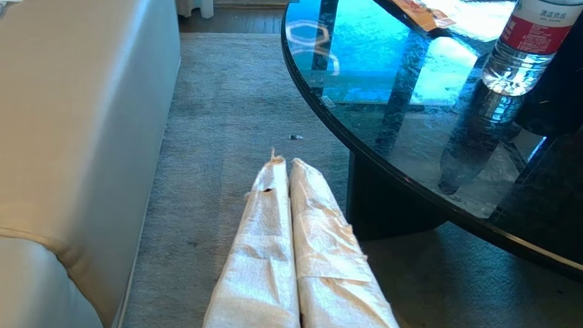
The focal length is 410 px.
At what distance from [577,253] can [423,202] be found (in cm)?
13.8

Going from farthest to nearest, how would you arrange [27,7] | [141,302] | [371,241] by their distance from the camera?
[371,241]
[141,302]
[27,7]

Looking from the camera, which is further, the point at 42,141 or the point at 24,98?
the point at 24,98

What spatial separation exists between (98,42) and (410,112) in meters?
0.472

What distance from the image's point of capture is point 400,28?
687mm

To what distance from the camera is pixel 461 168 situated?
46.6cm

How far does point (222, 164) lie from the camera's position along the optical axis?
1.052 m

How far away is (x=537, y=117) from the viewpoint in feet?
1.785

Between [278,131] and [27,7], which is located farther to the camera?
[278,131]

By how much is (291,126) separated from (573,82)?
695 mm

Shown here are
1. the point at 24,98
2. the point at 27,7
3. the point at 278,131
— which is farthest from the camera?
the point at 278,131

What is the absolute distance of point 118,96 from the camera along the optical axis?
56.2 cm

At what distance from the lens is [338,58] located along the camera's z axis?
24.31 inches

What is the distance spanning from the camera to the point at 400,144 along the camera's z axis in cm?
48.8

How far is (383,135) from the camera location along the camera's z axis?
0.497 metres

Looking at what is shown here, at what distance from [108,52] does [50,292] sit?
15.13 inches

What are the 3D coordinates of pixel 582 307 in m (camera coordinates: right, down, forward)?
(0.578, 0.289, 0.848)

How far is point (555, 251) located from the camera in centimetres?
39.2

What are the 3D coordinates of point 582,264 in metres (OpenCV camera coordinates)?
(0.259, 0.092, 0.383)

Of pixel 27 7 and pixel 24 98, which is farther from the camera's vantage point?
pixel 27 7

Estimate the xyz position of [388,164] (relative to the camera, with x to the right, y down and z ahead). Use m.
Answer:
(0.105, 0.001, 0.461)

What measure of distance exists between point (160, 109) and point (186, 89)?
0.490m

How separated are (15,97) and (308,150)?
73.9 centimetres
